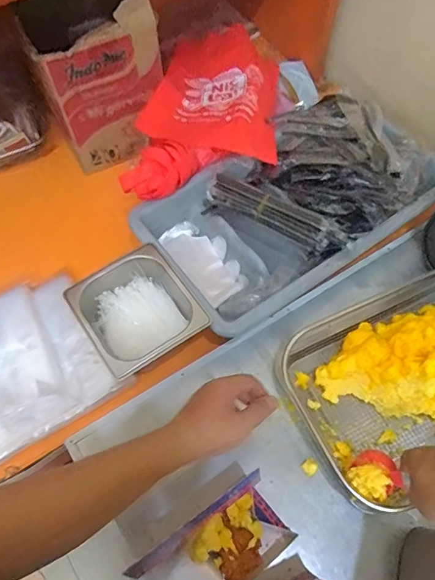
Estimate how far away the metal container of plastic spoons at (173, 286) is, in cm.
68.0
